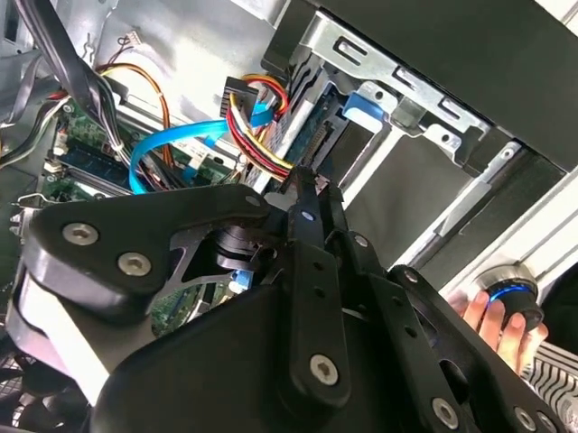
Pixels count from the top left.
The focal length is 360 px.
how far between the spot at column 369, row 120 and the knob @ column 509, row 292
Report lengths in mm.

343 millimetres.

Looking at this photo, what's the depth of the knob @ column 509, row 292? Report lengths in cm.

38.7 centimetres.

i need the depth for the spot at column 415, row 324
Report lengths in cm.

8.7 centimetres.

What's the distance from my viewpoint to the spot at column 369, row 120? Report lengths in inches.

5.7 inches.

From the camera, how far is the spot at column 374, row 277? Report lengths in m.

0.100 metres.

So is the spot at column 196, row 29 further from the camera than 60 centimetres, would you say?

Nope.

